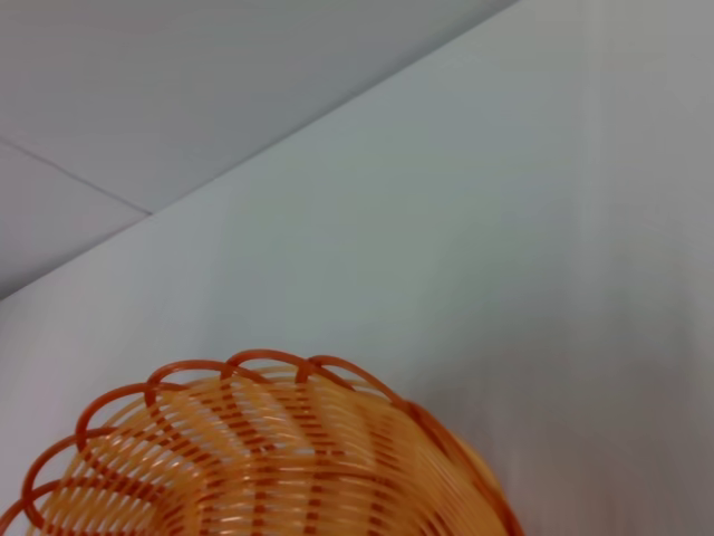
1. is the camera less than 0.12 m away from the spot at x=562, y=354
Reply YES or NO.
NO
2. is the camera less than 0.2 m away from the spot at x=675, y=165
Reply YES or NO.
NO
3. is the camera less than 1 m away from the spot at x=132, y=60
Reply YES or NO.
YES
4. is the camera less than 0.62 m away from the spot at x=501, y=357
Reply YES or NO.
YES
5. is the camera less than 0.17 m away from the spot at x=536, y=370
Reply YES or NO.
NO
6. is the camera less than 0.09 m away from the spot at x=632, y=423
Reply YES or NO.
NO
